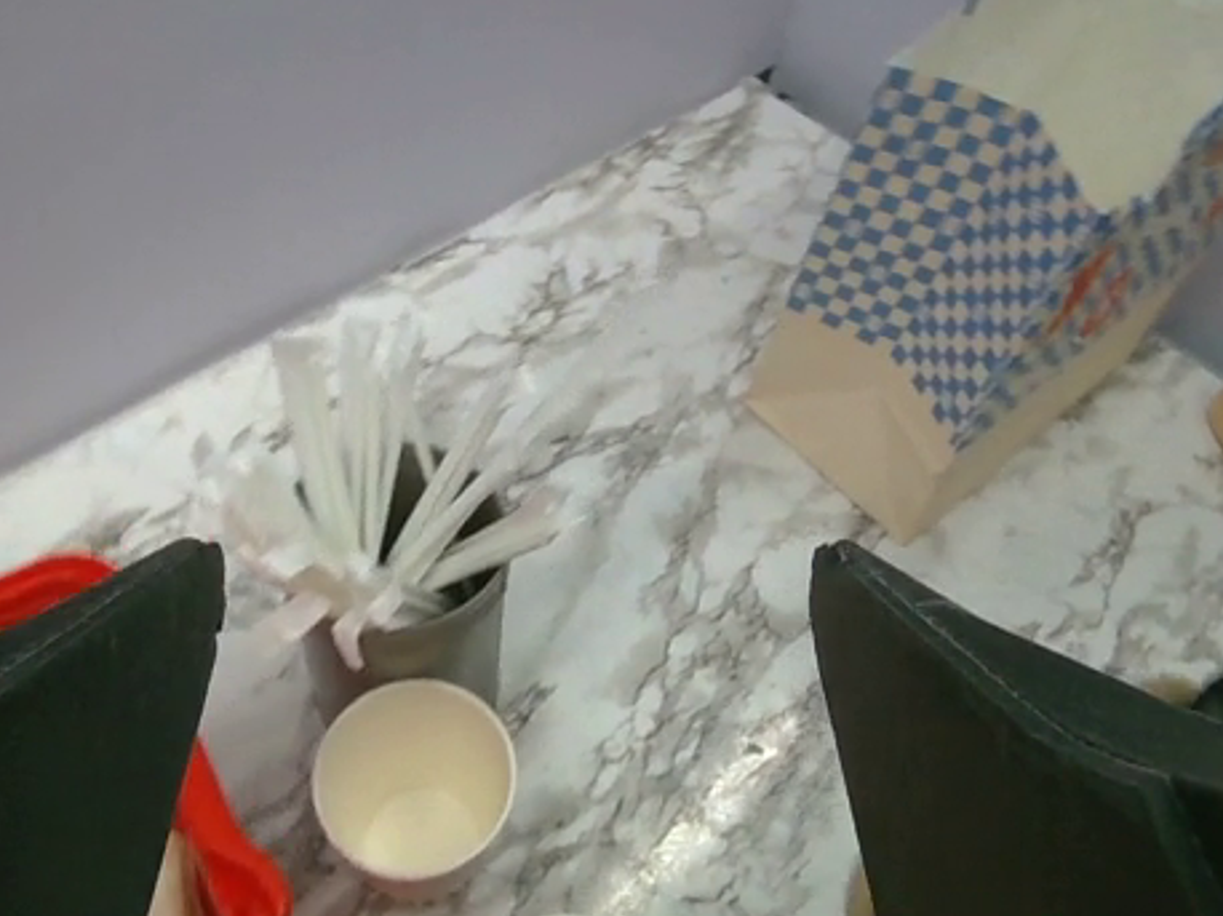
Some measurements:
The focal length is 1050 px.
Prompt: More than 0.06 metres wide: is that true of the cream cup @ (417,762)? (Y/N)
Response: Y

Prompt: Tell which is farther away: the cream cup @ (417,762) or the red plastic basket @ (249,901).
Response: The cream cup is the more distant one.

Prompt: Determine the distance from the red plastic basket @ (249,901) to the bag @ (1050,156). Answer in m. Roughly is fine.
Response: I get 0.46 metres.

